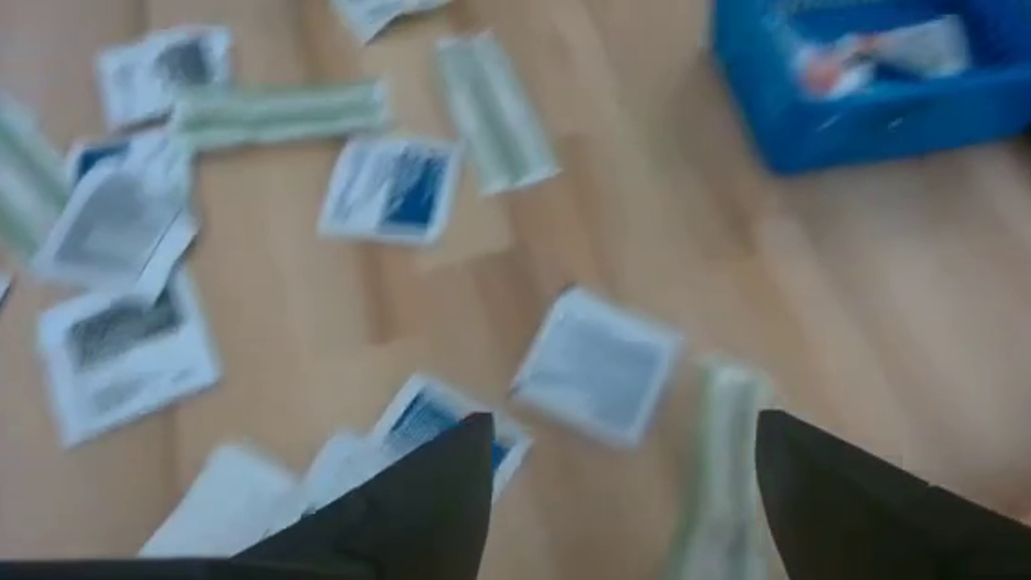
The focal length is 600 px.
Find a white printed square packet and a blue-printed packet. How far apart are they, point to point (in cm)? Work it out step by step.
White printed square packet: at (162, 65), depth ≈ 26.6 cm
Blue-printed packet: at (393, 175), depth ≈ 25.0 cm
Offset across the image ≈ 12.2 cm
Depth offset = 26.6 - 25.0 = 1.6 cm
Straight-line distance = √(offset across the image² + depth offset²) = √(12.2² + 1.6²) = 12.3 cm
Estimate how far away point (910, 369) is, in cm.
22.9
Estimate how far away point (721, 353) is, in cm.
22.8
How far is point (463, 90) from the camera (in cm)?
27.1
